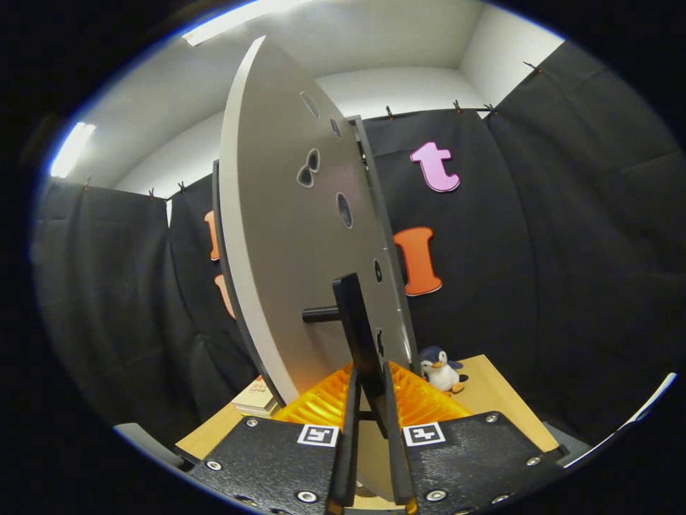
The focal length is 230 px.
The camera sees the surface at [190, 310] at a depth of 106.5 cm.
The camera sees the surface at [419, 250] at a depth of 87.1 cm.
The camera sees the surface at [201, 144] at a depth of 136.8 cm.
The camera sees the surface at [560, 211] at a depth of 57.4 cm.
The camera sees the surface at [405, 94] at a depth of 106.8 cm.
The camera sees the surface at [570, 275] at a depth of 56.2 cm.
The depth of the surface at [452, 168] is 82.9 cm.
From the surface at [419, 250] to the surface at [452, 168] it is 42.7 cm.
